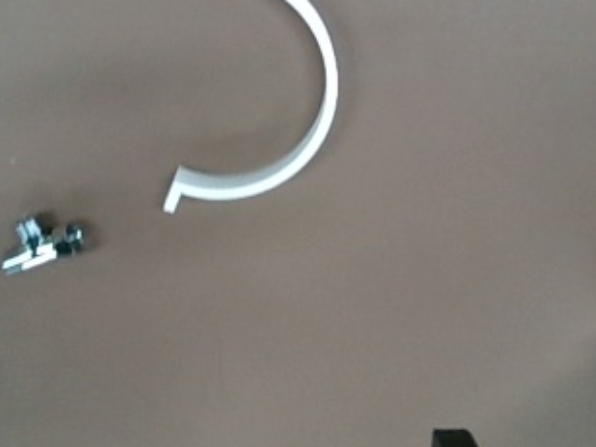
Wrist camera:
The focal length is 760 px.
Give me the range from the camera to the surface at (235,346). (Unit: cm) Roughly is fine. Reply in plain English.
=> 59 cm, roughly.
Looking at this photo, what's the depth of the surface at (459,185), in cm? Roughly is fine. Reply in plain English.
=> Its depth is about 54 cm.
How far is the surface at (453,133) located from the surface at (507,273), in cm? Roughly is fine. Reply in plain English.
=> That's roughly 12 cm.
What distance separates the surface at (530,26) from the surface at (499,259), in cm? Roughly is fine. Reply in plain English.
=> Roughly 17 cm in a straight line.
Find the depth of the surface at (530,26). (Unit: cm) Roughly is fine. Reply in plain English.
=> 50 cm, roughly.
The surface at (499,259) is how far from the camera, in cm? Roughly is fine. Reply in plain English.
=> The surface at (499,259) sits about 56 cm away.
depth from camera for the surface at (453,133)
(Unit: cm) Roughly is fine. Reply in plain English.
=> It's about 53 cm away.
